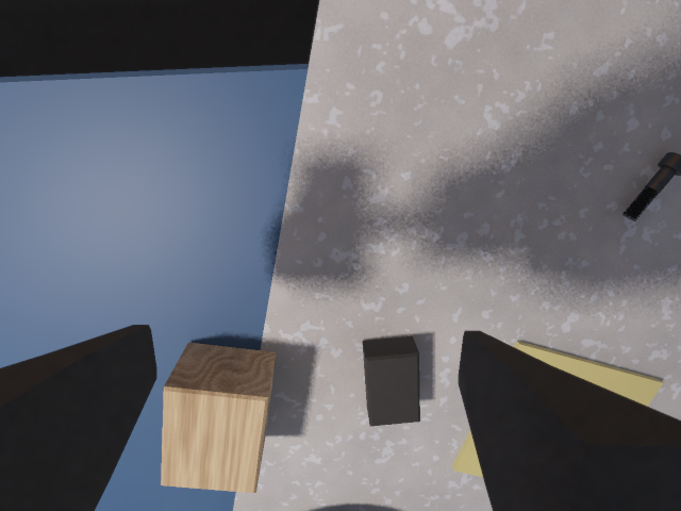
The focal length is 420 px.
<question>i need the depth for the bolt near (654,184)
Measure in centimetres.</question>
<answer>17.1 centimetres</answer>
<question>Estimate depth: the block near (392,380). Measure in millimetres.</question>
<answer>186 millimetres</answer>
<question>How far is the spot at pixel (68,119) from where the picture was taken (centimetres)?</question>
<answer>15.9 centimetres</answer>
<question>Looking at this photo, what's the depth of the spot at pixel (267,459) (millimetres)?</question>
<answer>218 millimetres</answer>
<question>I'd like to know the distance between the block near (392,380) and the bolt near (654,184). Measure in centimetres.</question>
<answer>13.6 centimetres</answer>
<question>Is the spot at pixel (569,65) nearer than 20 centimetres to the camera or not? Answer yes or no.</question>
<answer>yes</answer>
